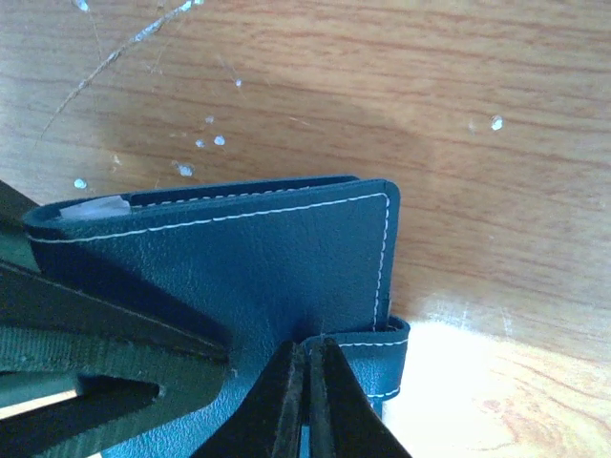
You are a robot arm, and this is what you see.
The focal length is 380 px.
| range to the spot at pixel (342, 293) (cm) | 9 |
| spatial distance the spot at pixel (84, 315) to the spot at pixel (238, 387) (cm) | 4 |
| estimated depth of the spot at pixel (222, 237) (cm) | 8 |
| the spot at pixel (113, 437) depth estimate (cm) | 8 |
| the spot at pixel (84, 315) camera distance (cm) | 7 |
